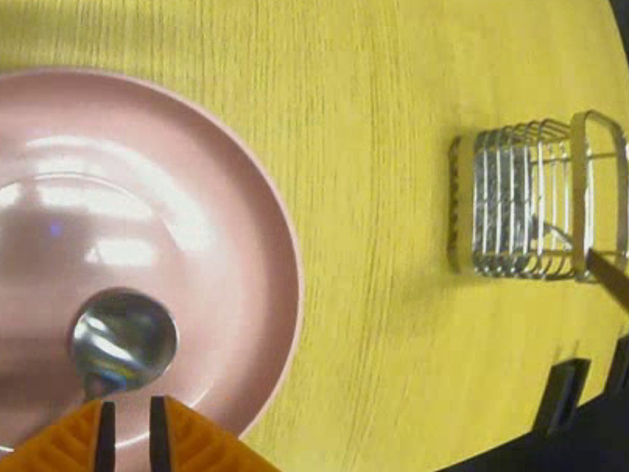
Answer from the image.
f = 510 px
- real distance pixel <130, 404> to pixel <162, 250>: 82 mm
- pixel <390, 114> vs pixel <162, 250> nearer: pixel <162, 250>
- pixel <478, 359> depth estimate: 366 mm
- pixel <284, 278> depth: 236 mm
